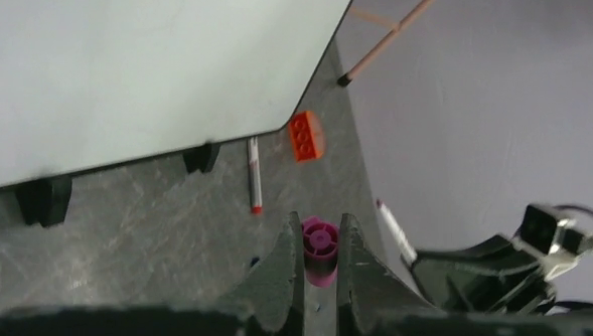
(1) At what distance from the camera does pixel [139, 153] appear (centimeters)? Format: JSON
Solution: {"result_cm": 32.1}
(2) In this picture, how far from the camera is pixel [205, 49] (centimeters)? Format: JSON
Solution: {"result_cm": 31.3}
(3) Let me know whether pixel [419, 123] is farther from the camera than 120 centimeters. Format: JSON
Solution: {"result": false}
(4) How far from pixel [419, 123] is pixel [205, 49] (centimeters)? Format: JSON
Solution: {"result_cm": 57.7}
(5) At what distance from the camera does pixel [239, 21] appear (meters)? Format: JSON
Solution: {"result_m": 0.324}
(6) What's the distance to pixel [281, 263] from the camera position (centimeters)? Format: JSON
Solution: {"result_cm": 10.0}
